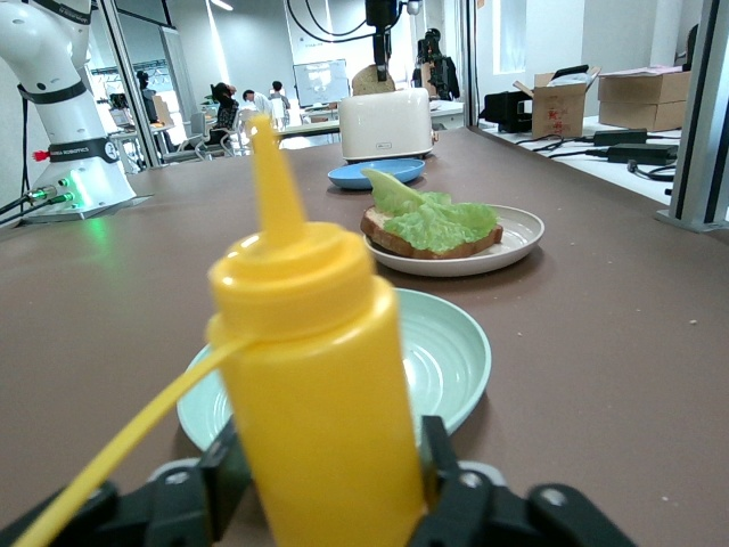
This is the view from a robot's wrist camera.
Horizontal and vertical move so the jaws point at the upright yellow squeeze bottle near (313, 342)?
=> Move the gripper 0.0 cm left and 5.6 cm up.
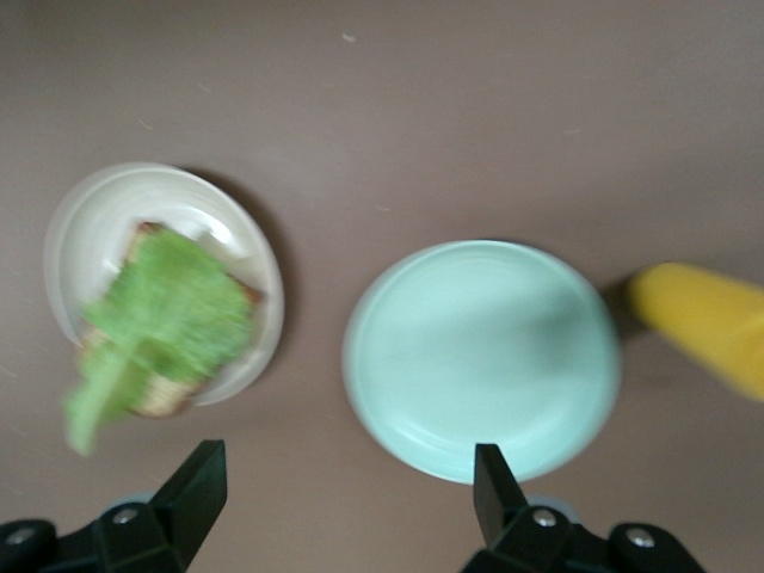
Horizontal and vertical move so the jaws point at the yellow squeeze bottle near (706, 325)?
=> Move the gripper 17.9 cm right and 3.2 cm up.
